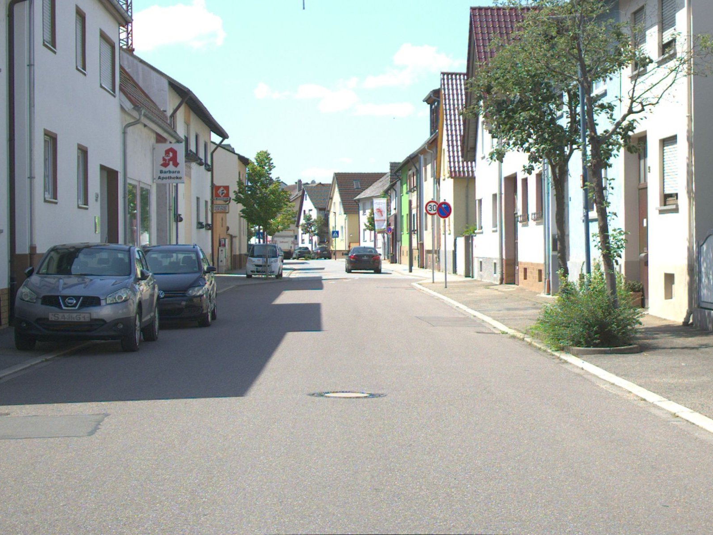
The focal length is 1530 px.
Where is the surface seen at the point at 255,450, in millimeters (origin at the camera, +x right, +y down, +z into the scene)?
(-741, 1331, 11211)

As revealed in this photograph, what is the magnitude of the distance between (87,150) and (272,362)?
14367mm

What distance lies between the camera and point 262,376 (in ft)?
56.8

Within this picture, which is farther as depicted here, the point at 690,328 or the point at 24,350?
the point at 690,328

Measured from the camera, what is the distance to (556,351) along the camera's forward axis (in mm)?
21804

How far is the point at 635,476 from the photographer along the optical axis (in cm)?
1008

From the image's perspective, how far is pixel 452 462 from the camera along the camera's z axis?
10495mm

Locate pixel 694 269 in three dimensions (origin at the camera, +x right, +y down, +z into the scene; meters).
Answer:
(5.89, 0.03, 26.59)

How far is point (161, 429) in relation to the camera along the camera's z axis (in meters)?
12.4

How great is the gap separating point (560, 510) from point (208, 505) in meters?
2.01

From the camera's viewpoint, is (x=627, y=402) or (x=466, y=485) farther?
(x=627, y=402)

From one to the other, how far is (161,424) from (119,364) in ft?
23.5

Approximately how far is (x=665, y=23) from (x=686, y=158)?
2.82 meters

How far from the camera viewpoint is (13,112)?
26.6 m

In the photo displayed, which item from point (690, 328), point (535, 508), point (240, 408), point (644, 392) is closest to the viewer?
point (535, 508)

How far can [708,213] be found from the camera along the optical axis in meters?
25.5

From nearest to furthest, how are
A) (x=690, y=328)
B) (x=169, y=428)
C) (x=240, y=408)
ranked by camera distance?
(x=169, y=428), (x=240, y=408), (x=690, y=328)

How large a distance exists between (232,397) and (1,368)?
17.0 ft

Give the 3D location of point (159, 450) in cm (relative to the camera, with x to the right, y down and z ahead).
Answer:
(-144, 133, 1122)

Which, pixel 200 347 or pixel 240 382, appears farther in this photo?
pixel 200 347

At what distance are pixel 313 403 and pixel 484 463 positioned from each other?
12.9 ft

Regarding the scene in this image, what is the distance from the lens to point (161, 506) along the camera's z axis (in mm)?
8761

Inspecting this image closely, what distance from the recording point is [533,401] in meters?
14.7
